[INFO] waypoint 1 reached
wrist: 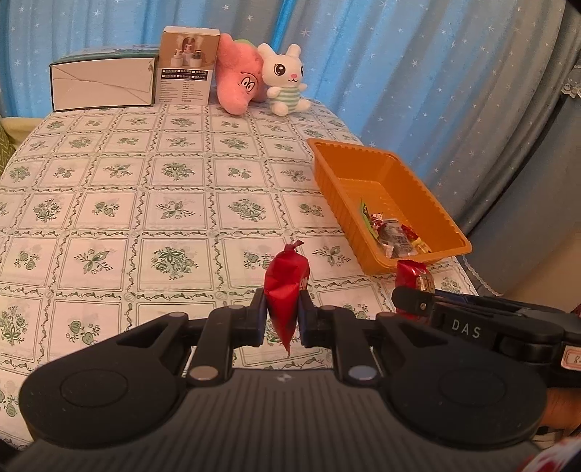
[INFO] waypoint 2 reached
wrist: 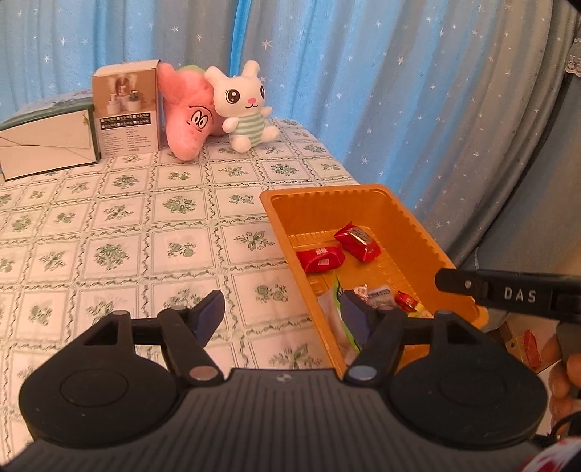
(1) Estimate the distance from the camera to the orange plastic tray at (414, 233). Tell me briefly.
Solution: The depth is 36.3 centimeters.
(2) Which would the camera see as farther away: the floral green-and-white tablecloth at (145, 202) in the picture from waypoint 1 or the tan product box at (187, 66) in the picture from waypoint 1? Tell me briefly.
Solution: Looks like the tan product box.
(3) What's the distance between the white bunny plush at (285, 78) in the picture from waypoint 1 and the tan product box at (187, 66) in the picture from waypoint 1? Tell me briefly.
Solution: It comes to 23.7 centimeters.
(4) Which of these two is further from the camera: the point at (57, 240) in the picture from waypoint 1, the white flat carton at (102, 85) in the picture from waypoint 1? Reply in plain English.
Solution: Probably the white flat carton at (102, 85) in the picture from waypoint 1.
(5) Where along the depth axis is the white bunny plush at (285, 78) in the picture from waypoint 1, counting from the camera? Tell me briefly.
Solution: Around 58.3 centimeters.
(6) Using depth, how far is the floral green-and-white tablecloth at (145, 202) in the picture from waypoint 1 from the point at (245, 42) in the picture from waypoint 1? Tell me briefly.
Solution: That's roughly 51.3 centimeters.
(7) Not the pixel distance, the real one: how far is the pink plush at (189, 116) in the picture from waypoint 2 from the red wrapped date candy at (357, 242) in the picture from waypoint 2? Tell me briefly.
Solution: roughly 40.7 centimeters
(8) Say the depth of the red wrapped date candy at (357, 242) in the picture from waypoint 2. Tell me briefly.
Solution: Roughly 37.3 centimeters from the viewpoint.
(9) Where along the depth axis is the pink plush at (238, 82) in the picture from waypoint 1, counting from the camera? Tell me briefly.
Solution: About 57.9 centimeters.
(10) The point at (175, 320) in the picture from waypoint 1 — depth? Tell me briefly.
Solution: About 8.7 centimeters.
